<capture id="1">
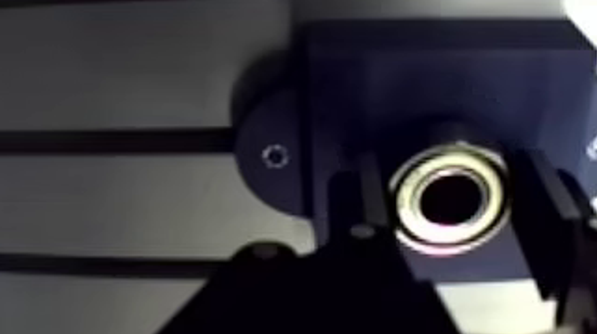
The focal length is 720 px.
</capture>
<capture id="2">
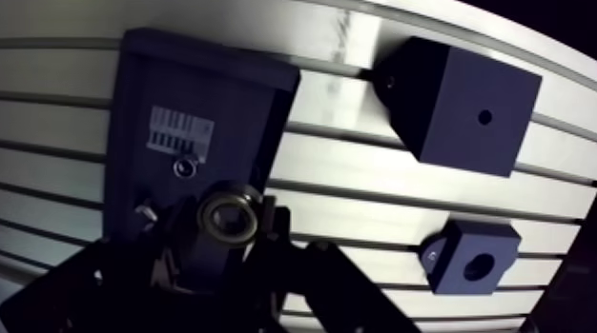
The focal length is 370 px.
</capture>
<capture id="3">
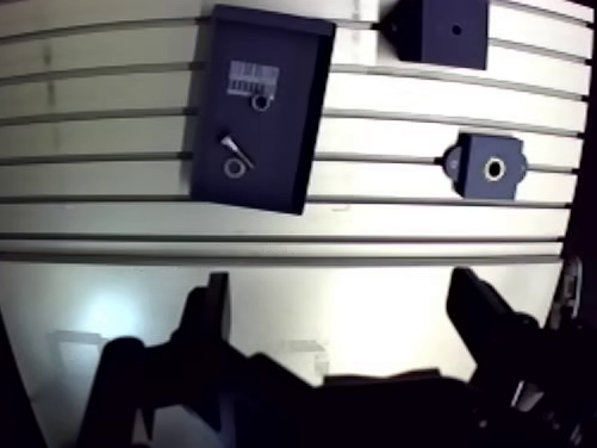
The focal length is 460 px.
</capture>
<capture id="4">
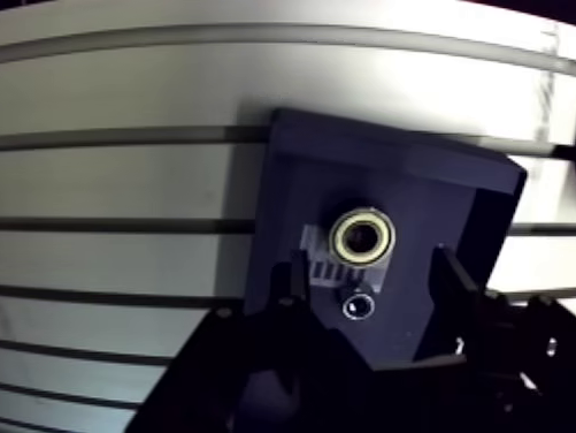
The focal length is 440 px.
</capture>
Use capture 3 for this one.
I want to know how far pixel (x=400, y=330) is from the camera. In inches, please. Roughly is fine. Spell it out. Twenty-three inches
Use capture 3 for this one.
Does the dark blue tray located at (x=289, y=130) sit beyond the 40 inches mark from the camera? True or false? False
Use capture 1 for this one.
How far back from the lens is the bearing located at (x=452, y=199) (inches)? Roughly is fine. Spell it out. Seven inches
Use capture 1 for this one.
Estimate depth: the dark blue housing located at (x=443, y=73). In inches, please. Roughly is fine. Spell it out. Seven inches
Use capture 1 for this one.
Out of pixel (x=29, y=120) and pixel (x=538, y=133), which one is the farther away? Pixel (x=29, y=120)
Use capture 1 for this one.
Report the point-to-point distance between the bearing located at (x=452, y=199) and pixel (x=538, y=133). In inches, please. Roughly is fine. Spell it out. One inch
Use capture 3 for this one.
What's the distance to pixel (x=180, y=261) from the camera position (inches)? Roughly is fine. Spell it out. Twenty-one inches
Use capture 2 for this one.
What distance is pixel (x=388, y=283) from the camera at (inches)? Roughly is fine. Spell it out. Fourteen inches
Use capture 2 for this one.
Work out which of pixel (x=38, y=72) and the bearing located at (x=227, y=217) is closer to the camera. The bearing located at (x=227, y=217)
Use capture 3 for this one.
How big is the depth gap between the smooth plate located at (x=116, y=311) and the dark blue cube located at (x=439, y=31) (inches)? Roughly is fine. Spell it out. Six inches
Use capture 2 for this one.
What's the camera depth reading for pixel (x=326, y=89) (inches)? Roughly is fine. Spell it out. Eleven inches
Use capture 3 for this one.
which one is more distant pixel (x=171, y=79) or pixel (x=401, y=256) Pixel (x=401, y=256)
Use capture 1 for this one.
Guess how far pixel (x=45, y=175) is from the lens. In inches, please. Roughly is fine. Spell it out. Nine inches
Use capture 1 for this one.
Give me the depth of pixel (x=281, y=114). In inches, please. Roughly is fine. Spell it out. Eight inches
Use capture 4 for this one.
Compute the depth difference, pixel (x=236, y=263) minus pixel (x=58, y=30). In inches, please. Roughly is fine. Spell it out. Two inches
